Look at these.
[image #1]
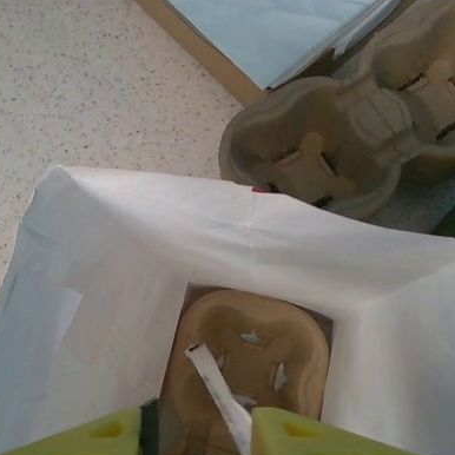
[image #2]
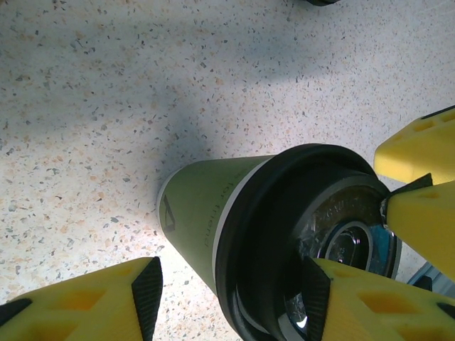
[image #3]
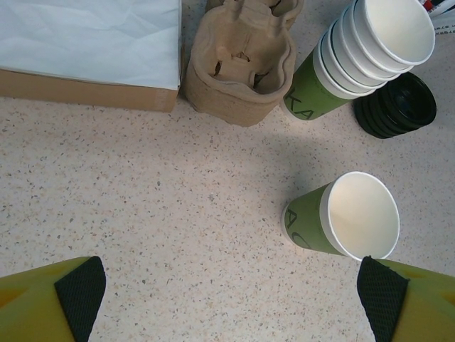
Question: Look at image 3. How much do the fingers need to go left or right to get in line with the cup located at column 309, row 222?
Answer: right: 8 centimeters

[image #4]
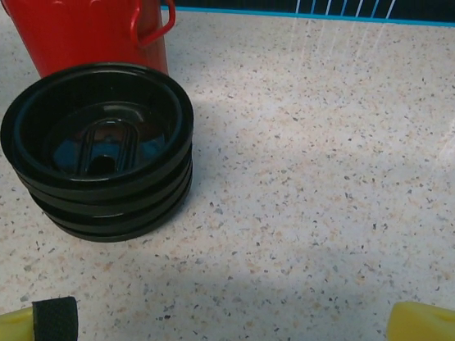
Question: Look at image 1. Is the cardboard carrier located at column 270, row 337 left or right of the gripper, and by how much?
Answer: right: 5 centimeters

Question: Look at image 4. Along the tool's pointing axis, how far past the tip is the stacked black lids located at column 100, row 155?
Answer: 9 centimeters

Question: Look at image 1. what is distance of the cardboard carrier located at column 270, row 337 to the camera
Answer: 35 centimeters

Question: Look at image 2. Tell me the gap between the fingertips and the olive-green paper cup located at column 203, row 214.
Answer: 3 centimeters

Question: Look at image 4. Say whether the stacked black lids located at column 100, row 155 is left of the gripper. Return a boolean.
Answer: true

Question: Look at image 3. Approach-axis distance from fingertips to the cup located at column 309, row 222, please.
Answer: 16 centimeters

